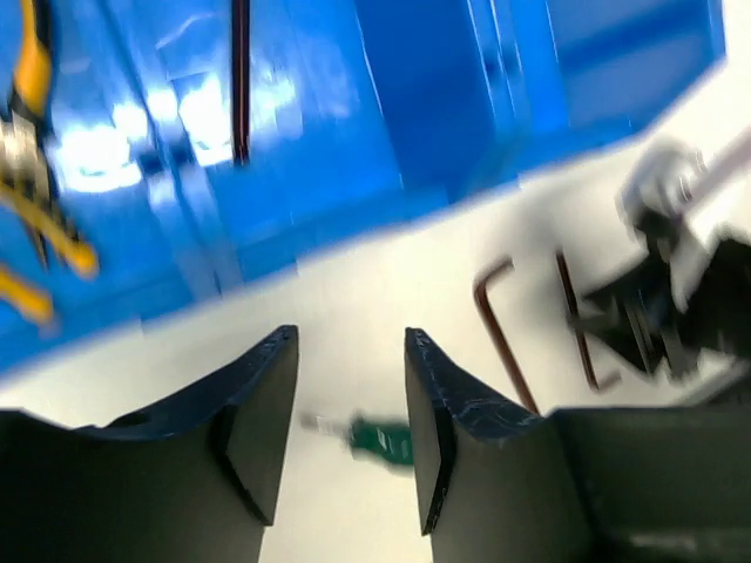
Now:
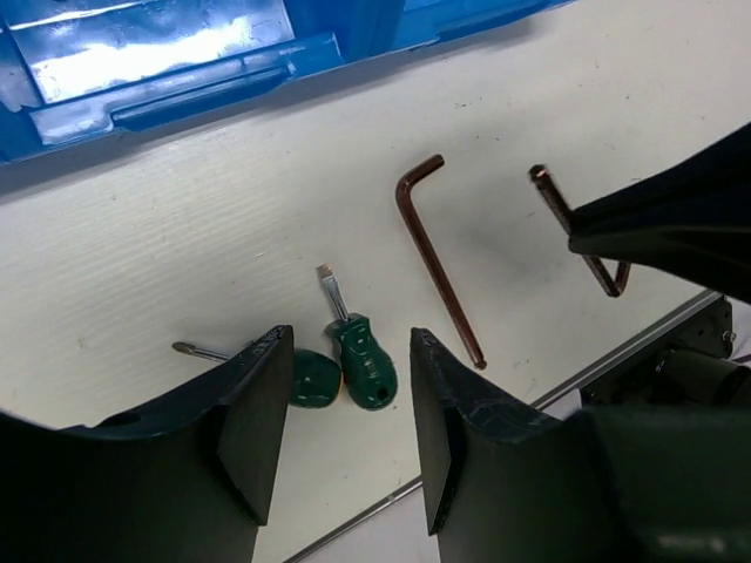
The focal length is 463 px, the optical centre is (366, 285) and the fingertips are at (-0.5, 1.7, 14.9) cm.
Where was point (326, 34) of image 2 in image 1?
[438, 187]
